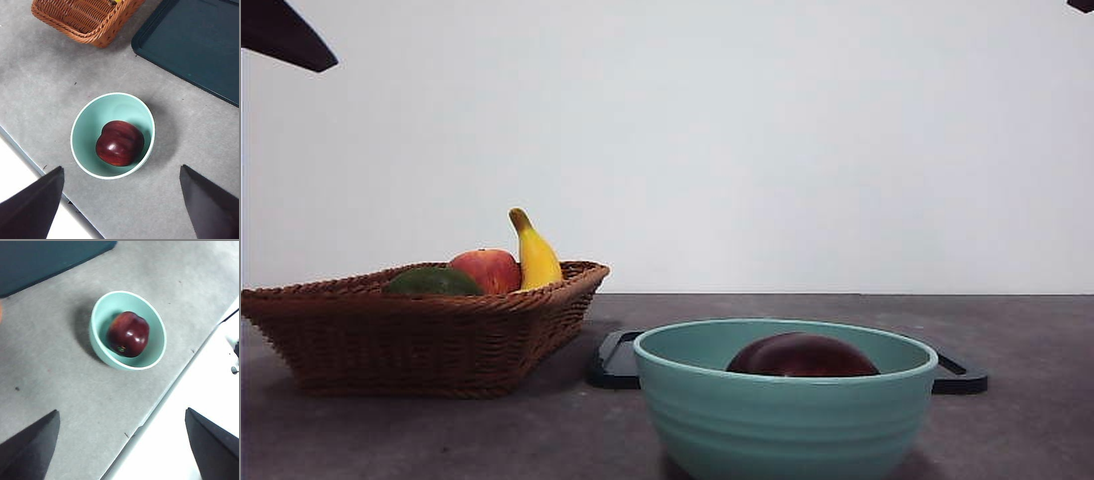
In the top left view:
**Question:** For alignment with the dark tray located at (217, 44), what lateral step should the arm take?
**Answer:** 14.9 centimeters right.

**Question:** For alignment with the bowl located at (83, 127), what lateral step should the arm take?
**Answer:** 5.6 centimeters left.

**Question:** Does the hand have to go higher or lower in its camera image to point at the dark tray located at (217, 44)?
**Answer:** Up.

